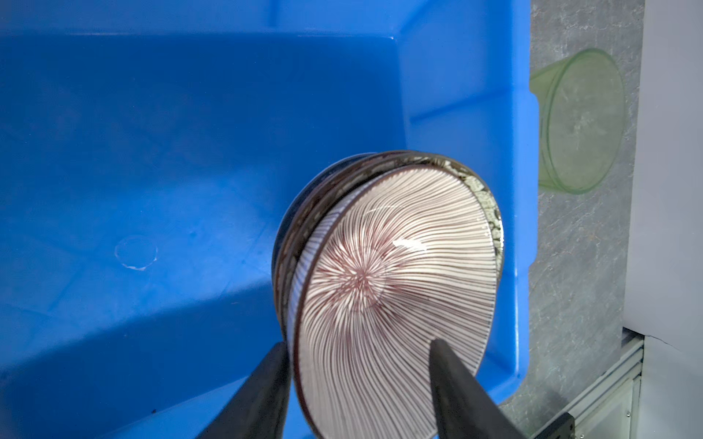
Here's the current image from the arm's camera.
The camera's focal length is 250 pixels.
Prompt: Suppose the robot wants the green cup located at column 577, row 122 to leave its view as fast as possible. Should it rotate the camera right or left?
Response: left

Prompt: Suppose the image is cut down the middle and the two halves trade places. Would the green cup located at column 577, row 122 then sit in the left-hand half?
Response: yes

